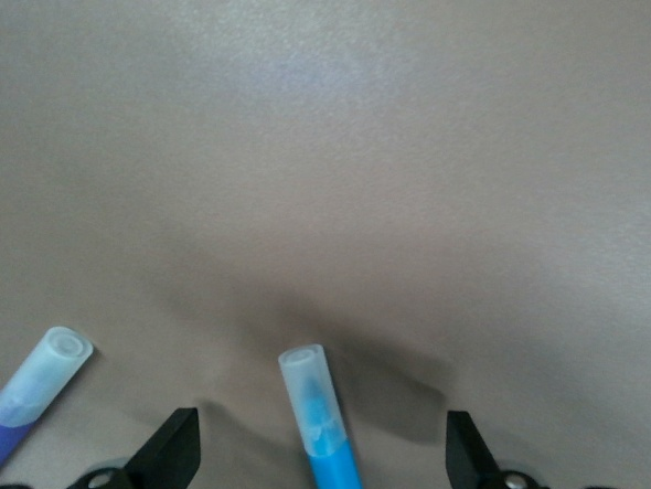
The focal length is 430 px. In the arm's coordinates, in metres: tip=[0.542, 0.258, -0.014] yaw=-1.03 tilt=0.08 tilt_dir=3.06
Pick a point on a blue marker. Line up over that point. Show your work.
Blue marker: pixel (330, 463)
Going straight down, the gripper lands at: (327, 422)
Offset right in the picture ≈ 0.003 m
Offset up in the picture ≈ -0.005 m
Picture right, in the arm's axes = (cos(yaw), sin(yaw)) = (cos(-1.03), sin(-1.03)) = (0.515, -0.857)
Picture up, in the arm's axes = (-sin(yaw), cos(yaw)) = (0.857, 0.515)
Move = offset right · picture right + offset up · picture up = 0.003 · (0.515, -0.857) + (-0.005) · (0.857, 0.515) = (-0.003, -0.005) m
Target = tip + move = (0.542, 0.258) + (-0.003, -0.005) = (0.539, 0.253) m
Length of the move = √((-0.003)² + (-0.005)²) = 0.006 m
Lined up before the move (within 0.02 m)? 0.006 < 0.02, so yes
